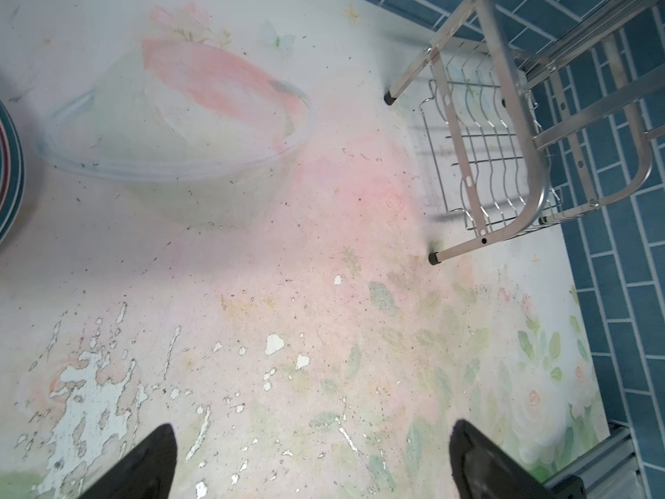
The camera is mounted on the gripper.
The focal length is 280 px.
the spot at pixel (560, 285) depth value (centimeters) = 55
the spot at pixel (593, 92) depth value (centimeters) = 61
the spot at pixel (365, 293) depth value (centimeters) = 33
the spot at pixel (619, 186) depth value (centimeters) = 57
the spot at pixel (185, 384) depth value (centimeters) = 23
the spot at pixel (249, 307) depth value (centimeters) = 26
